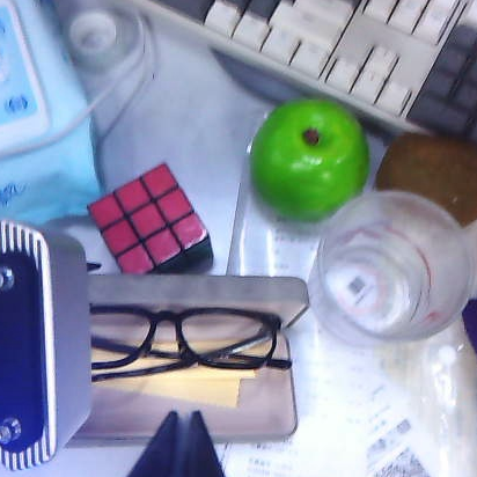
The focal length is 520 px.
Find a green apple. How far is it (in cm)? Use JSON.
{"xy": [309, 159], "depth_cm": 31.9}
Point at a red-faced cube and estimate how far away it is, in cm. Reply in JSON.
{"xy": [151, 217], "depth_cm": 32.4}
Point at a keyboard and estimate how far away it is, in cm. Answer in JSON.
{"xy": [342, 2], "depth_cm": 37.6}
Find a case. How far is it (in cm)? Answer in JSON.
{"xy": [261, 410], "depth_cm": 34.0}
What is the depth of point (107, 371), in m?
0.334
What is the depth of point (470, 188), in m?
0.323
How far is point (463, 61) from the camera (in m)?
0.360
